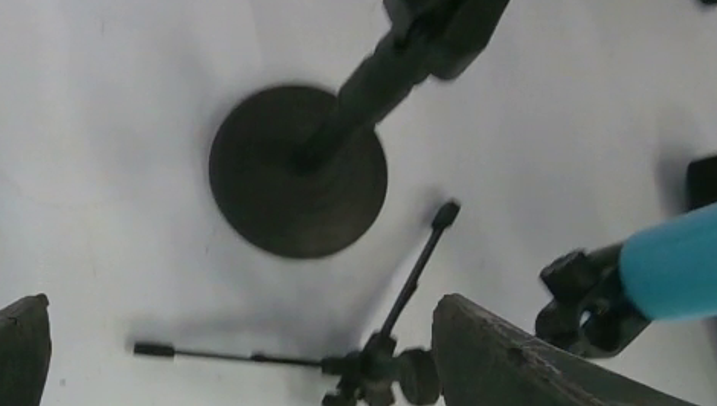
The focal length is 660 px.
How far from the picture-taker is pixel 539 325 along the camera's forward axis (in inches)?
9.32

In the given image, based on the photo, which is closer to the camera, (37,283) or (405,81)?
(405,81)

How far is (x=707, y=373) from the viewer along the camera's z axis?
0.47 meters

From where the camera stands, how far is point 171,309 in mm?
359

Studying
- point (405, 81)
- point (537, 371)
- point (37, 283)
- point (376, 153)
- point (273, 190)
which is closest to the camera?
point (537, 371)

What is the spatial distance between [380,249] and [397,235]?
15 mm

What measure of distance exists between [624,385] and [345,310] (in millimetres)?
303

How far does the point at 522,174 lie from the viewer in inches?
18.16

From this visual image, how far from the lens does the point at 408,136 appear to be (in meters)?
0.44

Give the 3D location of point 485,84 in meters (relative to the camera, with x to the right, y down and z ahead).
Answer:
(0.084, -0.080, 0.469)

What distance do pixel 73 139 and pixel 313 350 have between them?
0.611ft

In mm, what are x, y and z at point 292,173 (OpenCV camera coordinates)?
(-40, -17, 385)

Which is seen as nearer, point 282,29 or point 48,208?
point 48,208

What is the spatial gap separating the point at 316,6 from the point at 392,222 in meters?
0.15

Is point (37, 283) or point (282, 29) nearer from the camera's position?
point (37, 283)

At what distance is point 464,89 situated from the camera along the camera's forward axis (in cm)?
46.2

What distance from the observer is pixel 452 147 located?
0.45m

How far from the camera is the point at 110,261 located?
1.158 feet

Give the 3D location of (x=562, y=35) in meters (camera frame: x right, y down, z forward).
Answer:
(0.142, -0.119, 0.502)

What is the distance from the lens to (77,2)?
382 millimetres

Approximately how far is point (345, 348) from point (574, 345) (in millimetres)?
187

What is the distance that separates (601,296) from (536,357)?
0.13 metres

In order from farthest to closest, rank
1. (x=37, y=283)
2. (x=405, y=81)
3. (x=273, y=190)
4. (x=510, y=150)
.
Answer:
(x=510, y=150), (x=273, y=190), (x=37, y=283), (x=405, y=81)
